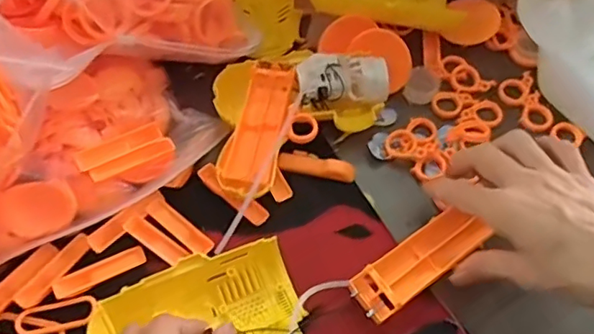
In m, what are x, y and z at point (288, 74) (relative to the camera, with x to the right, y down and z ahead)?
(-0.007, -0.073, 0.442)

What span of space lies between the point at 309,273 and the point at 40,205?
0.190 metres

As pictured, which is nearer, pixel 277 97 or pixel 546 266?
pixel 546 266

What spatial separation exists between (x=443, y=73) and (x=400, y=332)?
225mm

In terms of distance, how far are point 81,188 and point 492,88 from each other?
13.33 inches

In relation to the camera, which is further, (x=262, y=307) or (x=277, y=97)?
(x=277, y=97)

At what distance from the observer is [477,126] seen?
0.448 m

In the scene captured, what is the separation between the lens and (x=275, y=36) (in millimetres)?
505

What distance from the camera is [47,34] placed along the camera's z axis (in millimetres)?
389

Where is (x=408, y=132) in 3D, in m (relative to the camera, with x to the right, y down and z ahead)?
(0.087, -0.027, 0.438)

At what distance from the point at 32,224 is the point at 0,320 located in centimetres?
6.8

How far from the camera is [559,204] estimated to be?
1.008 feet

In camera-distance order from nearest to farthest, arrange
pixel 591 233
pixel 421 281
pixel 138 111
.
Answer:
1. pixel 591 233
2. pixel 421 281
3. pixel 138 111

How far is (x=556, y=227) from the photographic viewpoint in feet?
0.979

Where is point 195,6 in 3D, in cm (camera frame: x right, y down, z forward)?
(-7.7, -12.2, 42.4)

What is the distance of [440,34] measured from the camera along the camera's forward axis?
496 millimetres

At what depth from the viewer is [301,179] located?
17.04 inches

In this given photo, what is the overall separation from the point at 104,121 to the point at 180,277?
13.6 centimetres

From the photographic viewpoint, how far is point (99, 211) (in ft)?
1.331

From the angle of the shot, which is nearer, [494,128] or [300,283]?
[300,283]

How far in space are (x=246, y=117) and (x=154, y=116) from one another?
0.070 m

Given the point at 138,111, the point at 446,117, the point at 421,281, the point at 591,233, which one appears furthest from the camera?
the point at 446,117

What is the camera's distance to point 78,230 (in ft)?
1.303
